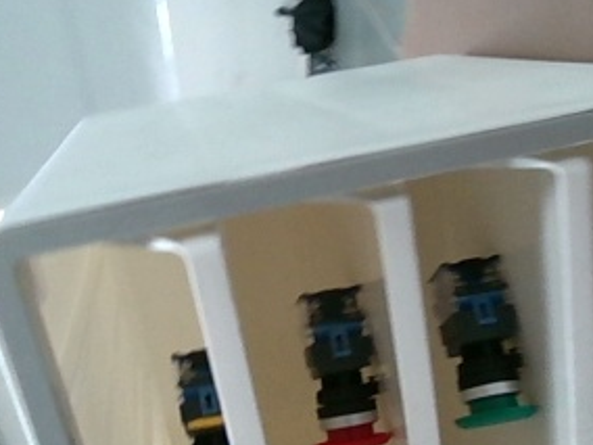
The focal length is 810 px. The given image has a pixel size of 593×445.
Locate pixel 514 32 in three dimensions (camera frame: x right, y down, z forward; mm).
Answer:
(142, -123, 531)

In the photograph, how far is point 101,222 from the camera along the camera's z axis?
0.257 m

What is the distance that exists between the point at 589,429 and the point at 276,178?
166 mm

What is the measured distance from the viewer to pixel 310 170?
26.5cm

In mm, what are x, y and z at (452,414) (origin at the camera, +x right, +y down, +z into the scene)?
(76, 93, 383)

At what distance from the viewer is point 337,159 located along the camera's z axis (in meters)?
0.267

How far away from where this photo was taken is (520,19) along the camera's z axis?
1.712ft

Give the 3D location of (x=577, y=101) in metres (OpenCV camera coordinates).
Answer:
(0.103, -0.044, 0.297)

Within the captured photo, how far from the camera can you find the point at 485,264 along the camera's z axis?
0.380 m

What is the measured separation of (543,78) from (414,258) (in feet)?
0.469

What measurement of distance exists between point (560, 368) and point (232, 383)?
142 millimetres

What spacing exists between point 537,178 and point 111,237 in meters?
0.161

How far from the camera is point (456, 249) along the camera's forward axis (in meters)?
0.384

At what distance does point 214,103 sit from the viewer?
479 mm

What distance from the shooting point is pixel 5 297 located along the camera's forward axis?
260 mm

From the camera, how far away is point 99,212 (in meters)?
0.256

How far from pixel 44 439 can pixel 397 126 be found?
0.169 metres
